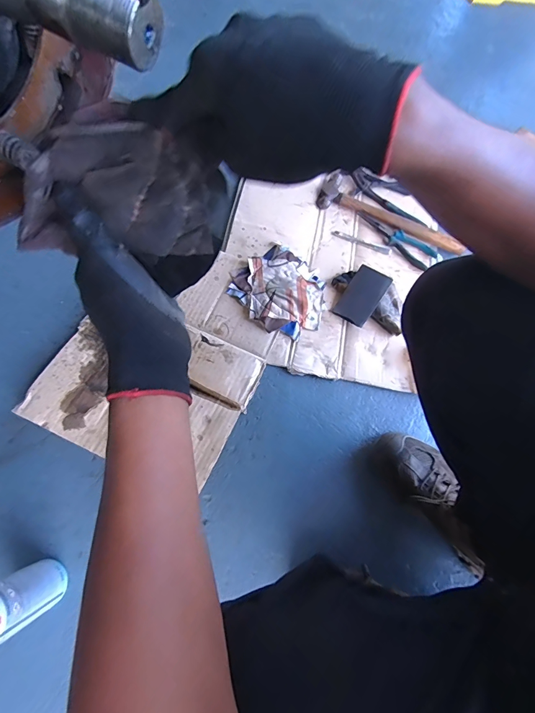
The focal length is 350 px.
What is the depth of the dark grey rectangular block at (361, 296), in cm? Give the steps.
Edges: (377, 271), (346, 320)
Actual size ~ 11.6 cm
Size in the image = sqrt((377 - 346)**2 + (320 - 271)**2) = 58 px
Distance = focal length * actual size / size in the image = 350 * 11.6 / 58 = 70.0 cm
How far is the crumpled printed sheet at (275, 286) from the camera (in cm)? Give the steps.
Edges: (243, 267), (317, 328)
Actual size ~ 18.7 cm
Size in the image = sqrt((317 - 243)**2 + (328 - 267)**2) = 96 px
Distance = focal length * actual size / size in the image = 350 * 18.7 / 96 = 68.2 cm
